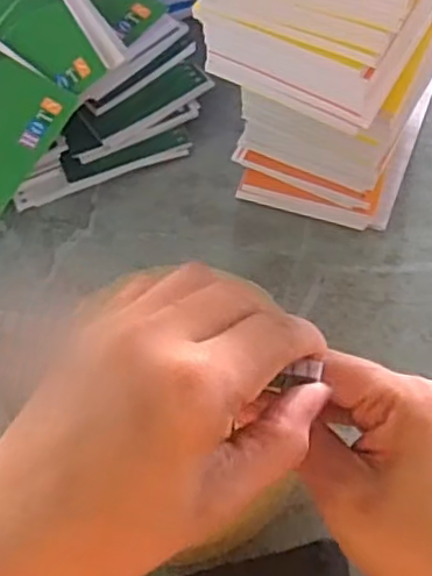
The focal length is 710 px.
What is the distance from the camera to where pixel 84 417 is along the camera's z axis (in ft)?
0.673

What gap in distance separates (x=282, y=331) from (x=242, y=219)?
0.210 m

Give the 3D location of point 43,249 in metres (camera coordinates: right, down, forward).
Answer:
(-0.102, -0.024, 0.434)

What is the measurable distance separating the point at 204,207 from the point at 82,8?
14.0 centimetres

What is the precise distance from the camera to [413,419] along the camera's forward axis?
245mm

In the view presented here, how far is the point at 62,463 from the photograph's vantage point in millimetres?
203

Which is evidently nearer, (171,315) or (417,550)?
(171,315)

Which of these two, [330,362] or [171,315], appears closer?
[171,315]

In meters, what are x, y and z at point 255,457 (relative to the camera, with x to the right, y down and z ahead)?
(0.013, 0.052, 0.227)

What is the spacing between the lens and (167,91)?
452 mm

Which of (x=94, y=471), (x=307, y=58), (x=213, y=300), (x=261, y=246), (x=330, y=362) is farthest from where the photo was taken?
(x=261, y=246)

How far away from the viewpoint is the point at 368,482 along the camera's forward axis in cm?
25.0

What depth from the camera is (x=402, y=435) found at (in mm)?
246

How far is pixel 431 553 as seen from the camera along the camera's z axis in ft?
0.793

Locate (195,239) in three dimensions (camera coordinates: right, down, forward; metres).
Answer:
(-0.012, -0.029, 0.426)

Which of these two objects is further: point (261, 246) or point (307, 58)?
point (261, 246)

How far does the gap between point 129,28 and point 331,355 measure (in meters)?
0.268

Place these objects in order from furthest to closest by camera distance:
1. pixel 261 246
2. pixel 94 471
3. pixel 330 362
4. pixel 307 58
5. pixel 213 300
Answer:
pixel 261 246, pixel 307 58, pixel 330 362, pixel 213 300, pixel 94 471

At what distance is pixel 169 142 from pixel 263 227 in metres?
0.084

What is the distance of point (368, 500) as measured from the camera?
0.248m

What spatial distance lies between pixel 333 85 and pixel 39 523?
0.653 feet

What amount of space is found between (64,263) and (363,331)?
0.583 ft

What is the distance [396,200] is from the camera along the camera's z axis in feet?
1.408
